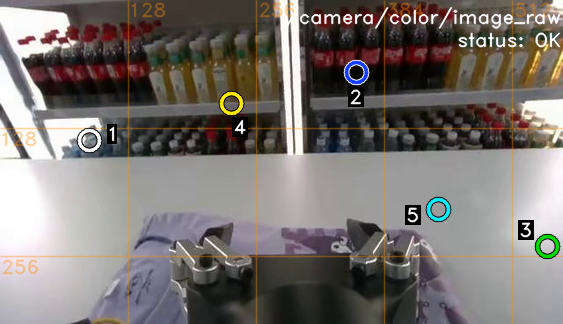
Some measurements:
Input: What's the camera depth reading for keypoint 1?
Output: The camera sees keypoint 1 at a depth of 119.6 cm.
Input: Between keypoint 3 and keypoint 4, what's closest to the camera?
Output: Between keypoint 4 and keypoint 3, the nearer to the camera turns out to be keypoint 3.
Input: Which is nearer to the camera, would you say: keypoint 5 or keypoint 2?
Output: Of keypoint 5 and keypoint 2, the lower depth value goes to keypoint 5.
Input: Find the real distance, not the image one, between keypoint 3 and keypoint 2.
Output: Between keypoint 3 and keypoint 2, the distance is 74.8 cm.
